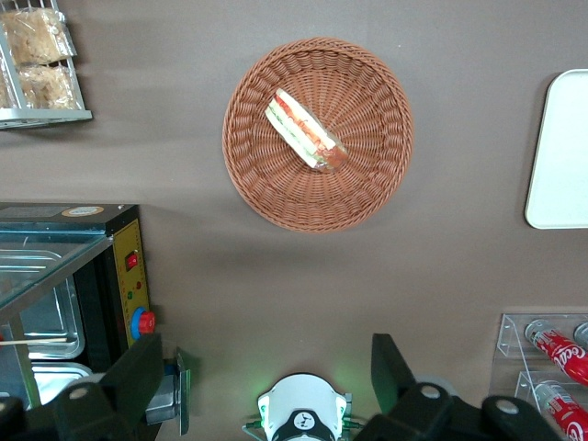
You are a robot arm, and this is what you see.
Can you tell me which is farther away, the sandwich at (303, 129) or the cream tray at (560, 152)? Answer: The cream tray.
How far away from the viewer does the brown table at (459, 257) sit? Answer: 666 mm.
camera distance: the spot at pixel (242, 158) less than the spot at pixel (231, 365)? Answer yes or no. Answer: Yes.
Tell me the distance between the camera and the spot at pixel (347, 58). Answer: 518 mm.
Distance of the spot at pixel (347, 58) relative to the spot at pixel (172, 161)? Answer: 332 mm.
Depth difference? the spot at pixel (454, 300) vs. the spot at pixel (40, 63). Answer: 164 mm.
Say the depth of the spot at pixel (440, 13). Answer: 543 mm.
